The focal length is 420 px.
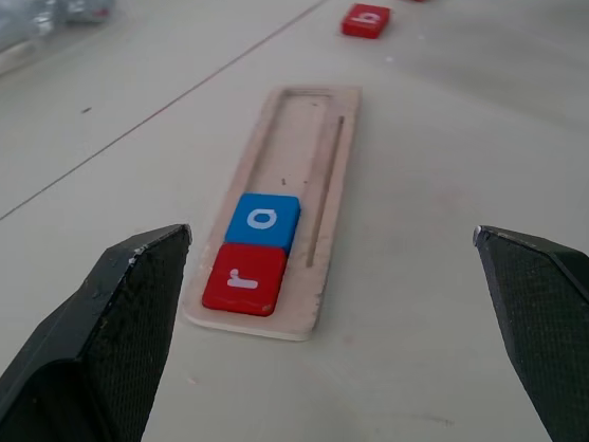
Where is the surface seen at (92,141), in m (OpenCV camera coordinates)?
(-0.120, -0.048, 0.244)

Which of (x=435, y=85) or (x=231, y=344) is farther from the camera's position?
(x=435, y=85)

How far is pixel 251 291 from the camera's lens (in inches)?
6.51

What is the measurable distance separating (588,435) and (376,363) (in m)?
0.086

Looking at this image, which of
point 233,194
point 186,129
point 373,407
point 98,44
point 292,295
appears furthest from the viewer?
point 98,44

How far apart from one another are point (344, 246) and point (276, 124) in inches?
3.55

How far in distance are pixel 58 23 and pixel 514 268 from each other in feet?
1.256

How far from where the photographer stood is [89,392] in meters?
0.059

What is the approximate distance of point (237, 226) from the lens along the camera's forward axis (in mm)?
185

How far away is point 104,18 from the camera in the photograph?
0.348 meters

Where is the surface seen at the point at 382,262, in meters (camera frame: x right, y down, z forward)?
(0.036, 0.017, 0.173)

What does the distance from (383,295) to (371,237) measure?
2.8 centimetres

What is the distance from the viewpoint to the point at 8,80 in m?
0.304

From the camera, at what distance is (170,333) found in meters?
0.087

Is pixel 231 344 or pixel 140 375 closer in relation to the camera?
pixel 140 375

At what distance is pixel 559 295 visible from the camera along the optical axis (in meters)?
0.070

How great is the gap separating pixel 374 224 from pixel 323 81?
0.368 feet

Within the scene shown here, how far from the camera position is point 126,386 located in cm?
6.7

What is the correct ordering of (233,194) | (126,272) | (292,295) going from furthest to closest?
(233,194) → (292,295) → (126,272)

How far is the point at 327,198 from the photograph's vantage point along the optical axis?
0.641 feet

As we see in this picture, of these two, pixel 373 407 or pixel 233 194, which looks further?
pixel 233 194

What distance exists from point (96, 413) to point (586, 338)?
7.5cm

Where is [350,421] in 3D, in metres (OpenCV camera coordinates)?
(0.018, 0.065, 0.135)
